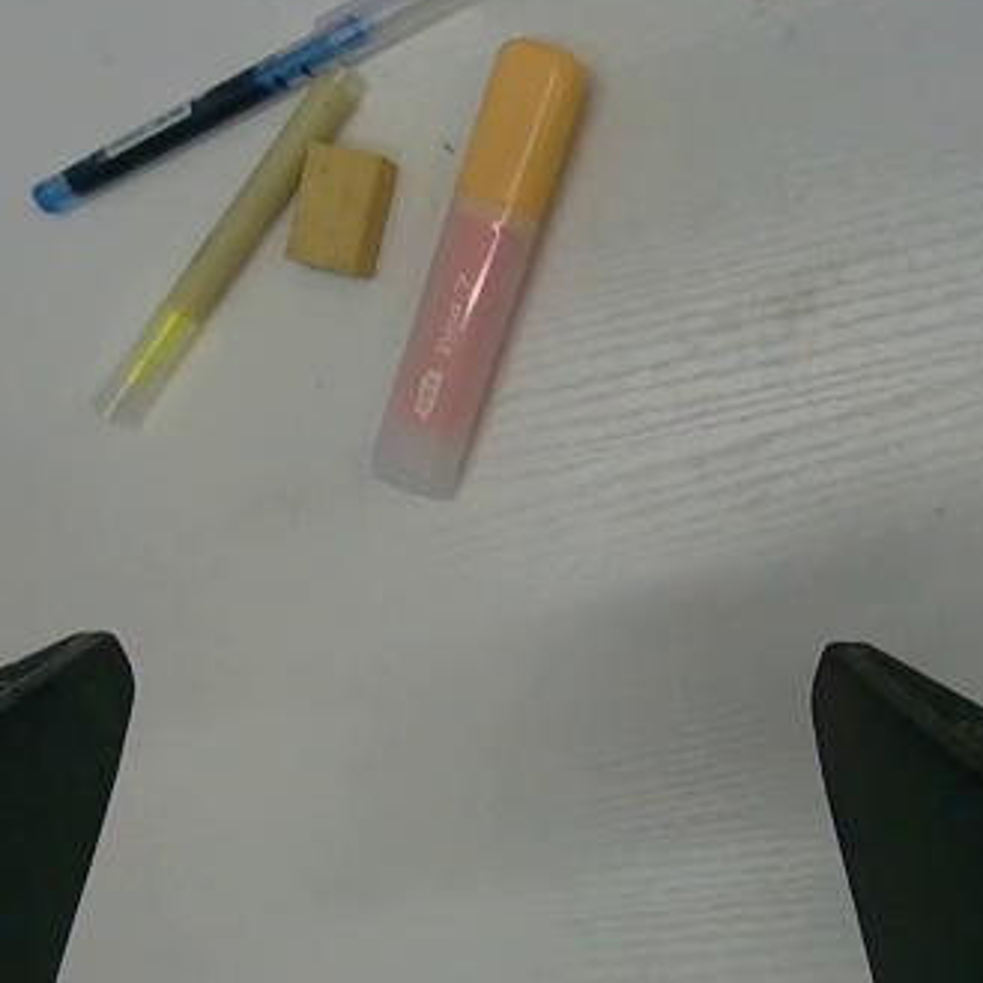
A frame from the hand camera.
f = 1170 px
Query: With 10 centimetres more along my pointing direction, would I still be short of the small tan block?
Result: Yes
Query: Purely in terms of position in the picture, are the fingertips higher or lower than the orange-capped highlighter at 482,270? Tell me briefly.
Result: In the picture, the fingertips appear lower than the orange-capped highlighter at 482,270.
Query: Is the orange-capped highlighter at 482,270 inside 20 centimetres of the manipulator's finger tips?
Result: Yes
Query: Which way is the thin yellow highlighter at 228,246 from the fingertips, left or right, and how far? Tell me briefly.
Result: About 7.5 centimetres left.
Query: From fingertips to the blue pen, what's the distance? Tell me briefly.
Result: 23.1 centimetres away.
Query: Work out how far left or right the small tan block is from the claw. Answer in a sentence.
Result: I'd say 4.0 centimetres left.
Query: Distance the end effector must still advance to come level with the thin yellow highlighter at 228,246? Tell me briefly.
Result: Approx. 18.3 centimetres.
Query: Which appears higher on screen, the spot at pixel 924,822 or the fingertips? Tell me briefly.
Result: In the camera image, the fingertips appear higher than the spot at pixel 924,822.
